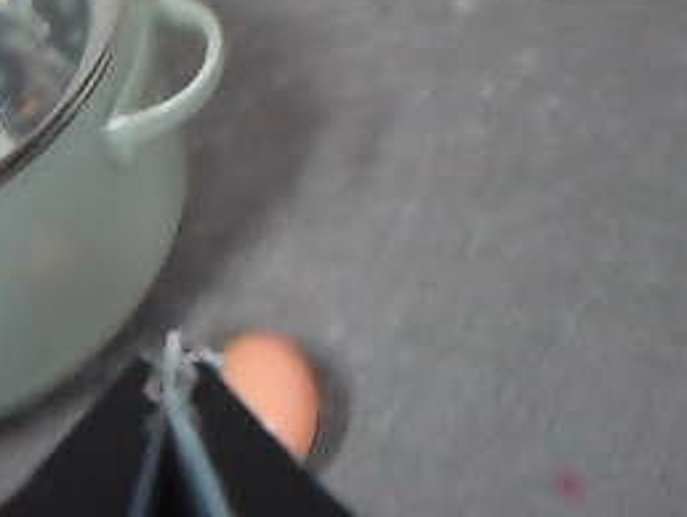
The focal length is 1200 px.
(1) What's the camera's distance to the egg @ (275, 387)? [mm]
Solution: 445 mm
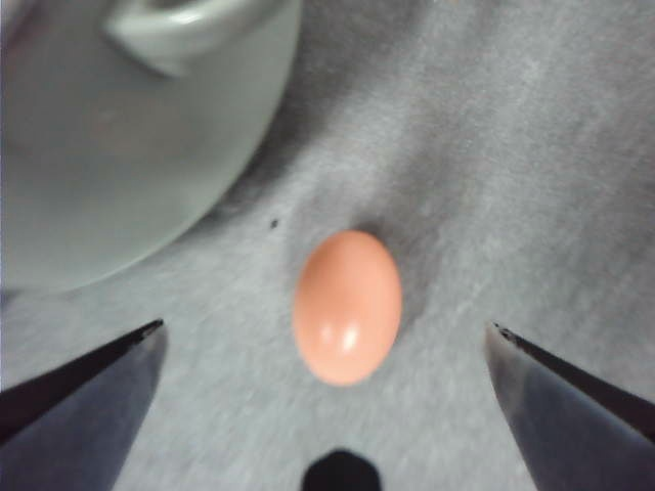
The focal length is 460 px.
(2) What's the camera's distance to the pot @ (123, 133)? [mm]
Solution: 121 mm
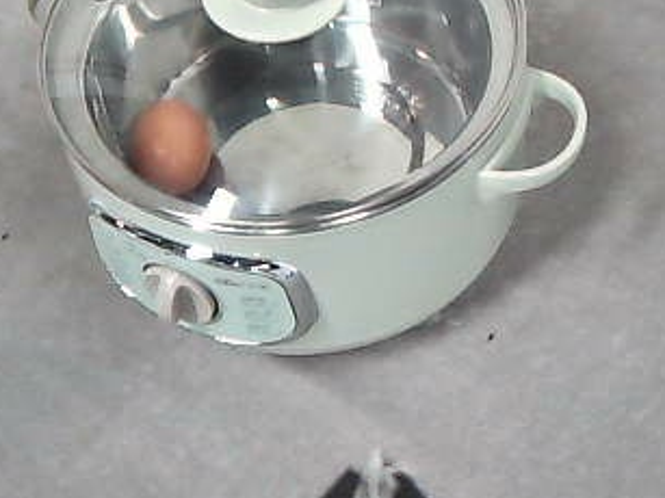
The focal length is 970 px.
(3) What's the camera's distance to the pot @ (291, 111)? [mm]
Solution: 593 mm
